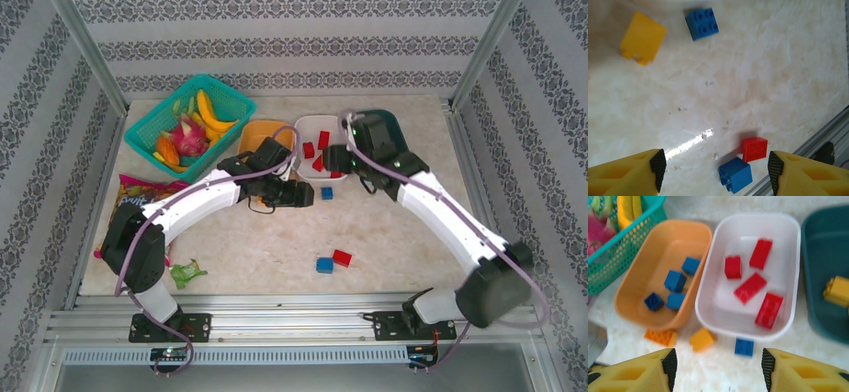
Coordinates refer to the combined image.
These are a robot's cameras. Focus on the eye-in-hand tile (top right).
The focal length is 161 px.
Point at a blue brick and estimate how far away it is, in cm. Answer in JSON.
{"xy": [735, 174], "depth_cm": 23.4}
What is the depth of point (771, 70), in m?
0.294
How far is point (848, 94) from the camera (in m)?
0.468
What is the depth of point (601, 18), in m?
0.162
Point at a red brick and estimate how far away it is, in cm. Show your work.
Pixel: (754, 149)
Edge pixels: (755, 137), (755, 159)
Apparent span = 159 - 137 = 22 px
Physical span: about 3.6 cm
Distance = focal length * physical span / apparent span = 161 * 3.6 / 22 = 26.3 cm
